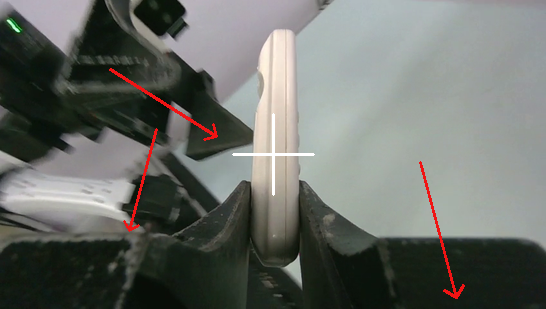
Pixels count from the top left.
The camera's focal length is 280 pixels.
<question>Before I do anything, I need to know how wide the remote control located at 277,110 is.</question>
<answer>2.1 centimetres</answer>
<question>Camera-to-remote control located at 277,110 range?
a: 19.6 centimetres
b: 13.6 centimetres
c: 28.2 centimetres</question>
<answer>b</answer>
